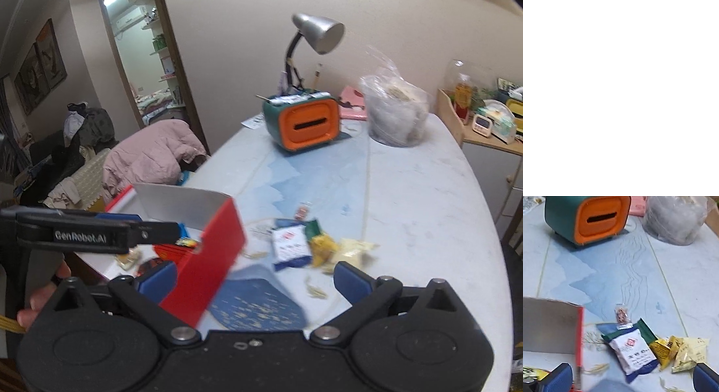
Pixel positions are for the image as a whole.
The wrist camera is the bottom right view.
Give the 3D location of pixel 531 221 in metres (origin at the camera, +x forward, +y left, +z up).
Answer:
(0.688, 0.274, 0.224)

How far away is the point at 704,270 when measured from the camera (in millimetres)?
661

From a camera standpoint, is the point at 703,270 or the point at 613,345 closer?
the point at 613,345

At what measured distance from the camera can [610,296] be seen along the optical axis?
496 mm

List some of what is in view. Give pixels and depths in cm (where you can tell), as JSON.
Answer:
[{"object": "desk", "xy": [717, 294], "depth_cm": 58.3}, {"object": "open cardboard box", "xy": [581, 353]}]

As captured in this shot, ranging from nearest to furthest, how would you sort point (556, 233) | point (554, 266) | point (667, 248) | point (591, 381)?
point (591, 381) → point (554, 266) → point (556, 233) → point (667, 248)

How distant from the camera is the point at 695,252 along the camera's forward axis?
735mm

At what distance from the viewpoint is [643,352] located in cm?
37.5

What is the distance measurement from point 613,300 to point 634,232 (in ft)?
1.091

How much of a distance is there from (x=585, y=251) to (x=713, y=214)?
60.4cm

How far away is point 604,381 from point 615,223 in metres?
0.440

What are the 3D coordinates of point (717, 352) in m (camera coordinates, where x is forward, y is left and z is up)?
(0.435, -0.185, -0.111)

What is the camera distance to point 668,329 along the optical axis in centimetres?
45.8

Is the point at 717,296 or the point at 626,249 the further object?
the point at 626,249

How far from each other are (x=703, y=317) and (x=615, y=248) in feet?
0.974

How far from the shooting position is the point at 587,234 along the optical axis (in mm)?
595

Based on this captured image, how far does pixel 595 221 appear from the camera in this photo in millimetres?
586

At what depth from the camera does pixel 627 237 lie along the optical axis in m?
0.712
